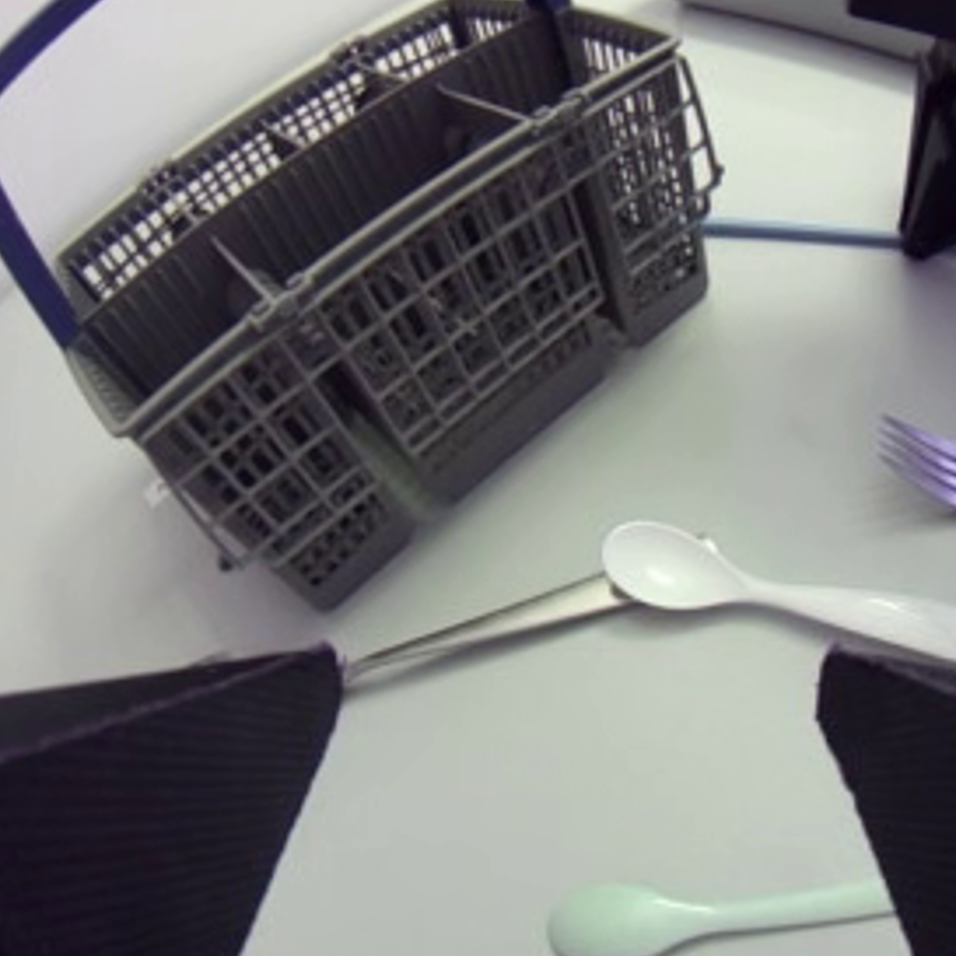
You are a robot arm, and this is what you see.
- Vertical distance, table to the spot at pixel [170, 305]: 10.1 centimetres
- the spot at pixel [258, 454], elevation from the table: 8.0 centimetres
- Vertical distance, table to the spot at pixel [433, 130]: 9.7 centimetres
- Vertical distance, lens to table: 23.2 centimetres
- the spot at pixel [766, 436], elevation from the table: 0.0 centimetres
